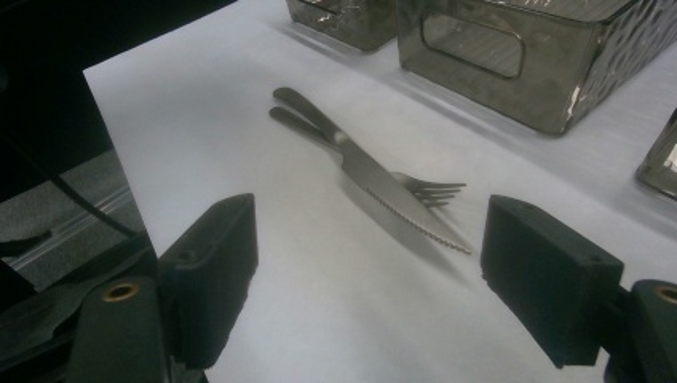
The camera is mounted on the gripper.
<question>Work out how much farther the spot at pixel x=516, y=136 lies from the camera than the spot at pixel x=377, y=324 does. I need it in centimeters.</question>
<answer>Around 6.0 cm, I think.</answer>
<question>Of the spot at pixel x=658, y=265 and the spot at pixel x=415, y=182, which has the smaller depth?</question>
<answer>The spot at pixel x=658, y=265 is the nearer one.</answer>
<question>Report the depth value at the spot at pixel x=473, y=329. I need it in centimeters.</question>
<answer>16.2 cm from the camera.</answer>
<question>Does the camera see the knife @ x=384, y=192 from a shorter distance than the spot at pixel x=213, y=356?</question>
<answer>no</answer>
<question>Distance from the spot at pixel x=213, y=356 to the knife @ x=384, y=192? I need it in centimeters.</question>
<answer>Just about 14.7 cm.</answer>
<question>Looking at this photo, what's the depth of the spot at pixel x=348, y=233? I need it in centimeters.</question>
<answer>I'd say 21.0 cm.</answer>
